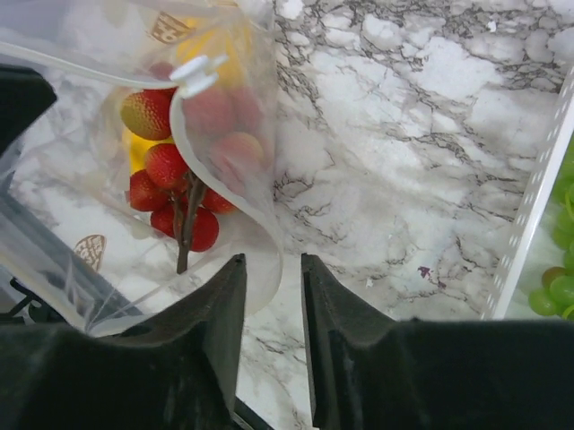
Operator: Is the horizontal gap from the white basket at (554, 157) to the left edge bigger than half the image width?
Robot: yes
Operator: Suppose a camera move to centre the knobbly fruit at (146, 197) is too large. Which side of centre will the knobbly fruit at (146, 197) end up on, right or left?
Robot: right
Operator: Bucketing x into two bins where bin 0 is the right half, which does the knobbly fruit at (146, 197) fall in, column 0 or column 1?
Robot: column 1
